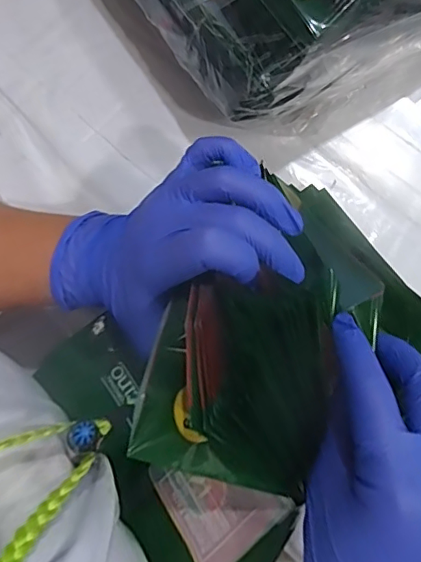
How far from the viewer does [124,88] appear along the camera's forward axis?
0.381 metres

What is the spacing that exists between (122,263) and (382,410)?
0.148 meters

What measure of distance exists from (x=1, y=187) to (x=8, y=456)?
0.201 m

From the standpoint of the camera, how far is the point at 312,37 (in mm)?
262

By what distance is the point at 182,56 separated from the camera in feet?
1.056

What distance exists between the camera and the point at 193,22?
296 mm

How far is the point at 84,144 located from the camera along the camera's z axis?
379 mm

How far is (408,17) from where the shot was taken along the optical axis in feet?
0.929

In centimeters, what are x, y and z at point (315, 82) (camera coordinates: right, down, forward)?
(6.5, -12.4, 29.5)

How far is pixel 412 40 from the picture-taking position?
0.303 m

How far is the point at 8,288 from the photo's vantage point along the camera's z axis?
1.082 feet

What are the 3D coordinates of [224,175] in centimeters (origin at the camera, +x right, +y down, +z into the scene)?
(0.7, -5.5, 25.4)

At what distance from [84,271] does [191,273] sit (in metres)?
0.093

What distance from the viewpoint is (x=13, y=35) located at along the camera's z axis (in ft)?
1.294

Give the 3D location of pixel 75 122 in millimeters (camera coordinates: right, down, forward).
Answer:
(-100, -121, 381)
